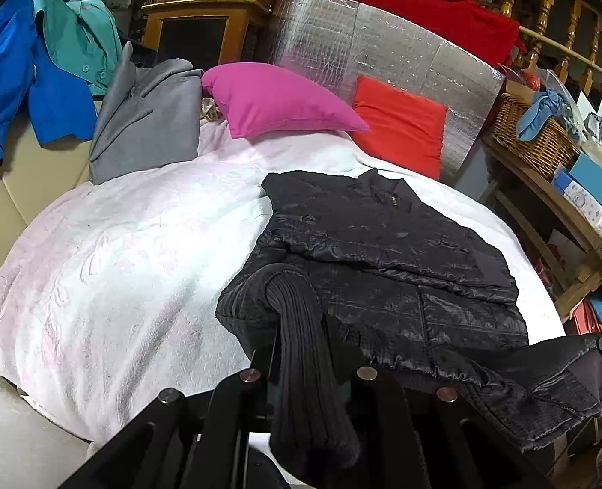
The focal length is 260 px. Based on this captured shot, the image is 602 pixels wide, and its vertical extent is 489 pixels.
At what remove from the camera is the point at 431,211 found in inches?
21.95

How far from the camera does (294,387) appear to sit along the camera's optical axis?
0.072 m

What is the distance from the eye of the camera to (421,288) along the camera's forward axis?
14.48 inches

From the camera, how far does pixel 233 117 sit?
0.510 meters

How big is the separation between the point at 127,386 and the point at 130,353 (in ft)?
0.120

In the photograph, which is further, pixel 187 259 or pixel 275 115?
pixel 275 115

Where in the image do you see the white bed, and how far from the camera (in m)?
[132,262], 0.300 m

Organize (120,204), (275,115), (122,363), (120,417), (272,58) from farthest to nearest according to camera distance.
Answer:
(272,58) > (275,115) > (120,204) > (122,363) > (120,417)

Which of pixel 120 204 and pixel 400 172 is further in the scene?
pixel 400 172

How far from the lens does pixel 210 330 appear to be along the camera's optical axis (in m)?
0.260

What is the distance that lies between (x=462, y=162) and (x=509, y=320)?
100.3 centimetres

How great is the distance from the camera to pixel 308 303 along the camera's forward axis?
0.370 ft

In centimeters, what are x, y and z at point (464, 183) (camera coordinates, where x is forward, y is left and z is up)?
(118.1, -87.3, 33.7)

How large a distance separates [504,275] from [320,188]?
0.414 m

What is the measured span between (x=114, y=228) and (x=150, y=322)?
194 millimetres

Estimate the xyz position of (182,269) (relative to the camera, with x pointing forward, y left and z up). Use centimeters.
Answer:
(31.1, 15.2, -3.1)

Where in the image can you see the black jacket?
[388,258]

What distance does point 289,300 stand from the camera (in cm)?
11.5

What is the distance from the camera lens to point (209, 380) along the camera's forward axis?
21.9 cm
